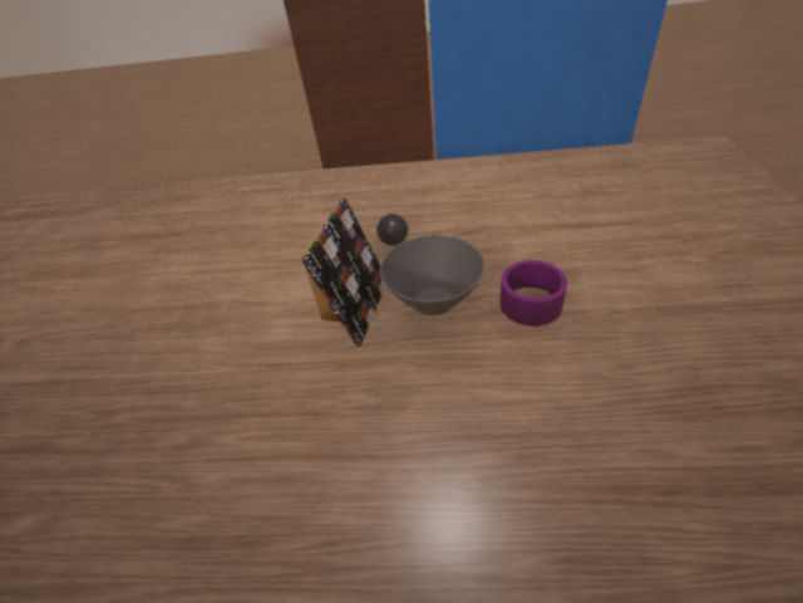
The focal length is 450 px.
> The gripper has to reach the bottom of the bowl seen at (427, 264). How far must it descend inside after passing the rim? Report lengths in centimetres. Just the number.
7
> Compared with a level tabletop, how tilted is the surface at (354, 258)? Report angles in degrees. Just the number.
73
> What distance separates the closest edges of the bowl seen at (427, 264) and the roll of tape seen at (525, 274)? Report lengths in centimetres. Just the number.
3
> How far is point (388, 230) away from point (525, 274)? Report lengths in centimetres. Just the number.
24
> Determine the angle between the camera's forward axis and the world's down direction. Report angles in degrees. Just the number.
47
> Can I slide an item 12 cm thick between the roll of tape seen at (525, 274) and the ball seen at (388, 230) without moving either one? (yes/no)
yes
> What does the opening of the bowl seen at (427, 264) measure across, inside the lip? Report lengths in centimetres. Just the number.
15
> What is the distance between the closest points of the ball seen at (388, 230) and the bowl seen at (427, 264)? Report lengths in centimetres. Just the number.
8
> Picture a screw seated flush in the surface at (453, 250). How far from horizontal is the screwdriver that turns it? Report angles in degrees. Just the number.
28
